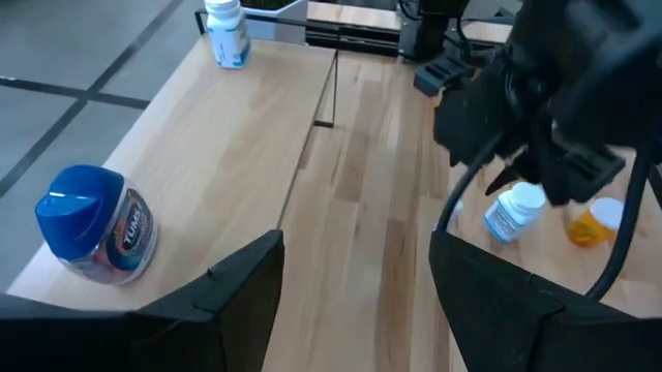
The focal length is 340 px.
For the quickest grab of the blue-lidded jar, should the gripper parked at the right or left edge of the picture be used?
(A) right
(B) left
(B) left
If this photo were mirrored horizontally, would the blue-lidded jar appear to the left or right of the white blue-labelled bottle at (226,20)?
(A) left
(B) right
(B) right
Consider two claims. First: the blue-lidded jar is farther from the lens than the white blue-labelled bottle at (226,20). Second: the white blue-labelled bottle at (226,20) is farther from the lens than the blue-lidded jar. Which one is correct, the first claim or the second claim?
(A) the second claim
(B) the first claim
(A) the second claim
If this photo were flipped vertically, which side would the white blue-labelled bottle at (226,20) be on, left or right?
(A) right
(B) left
(B) left
